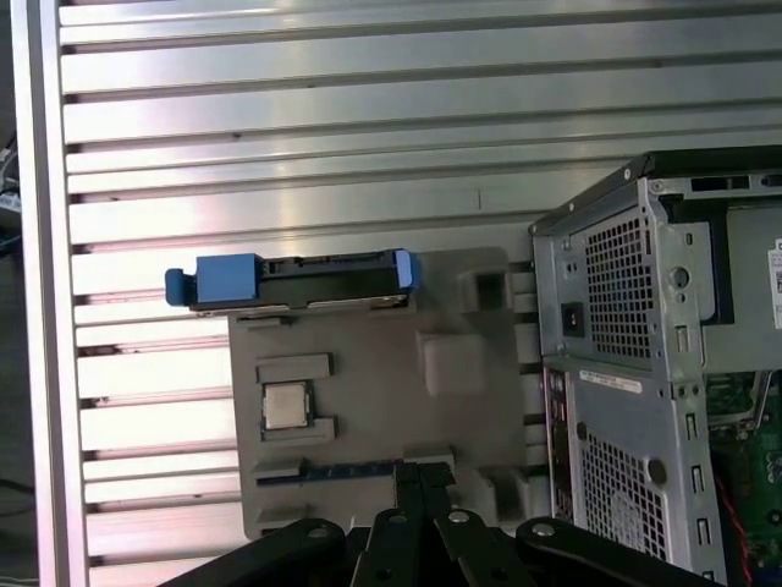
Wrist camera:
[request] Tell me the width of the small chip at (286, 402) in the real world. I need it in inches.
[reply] ~1.3 in
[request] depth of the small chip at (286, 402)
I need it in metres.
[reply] ~0.357 m
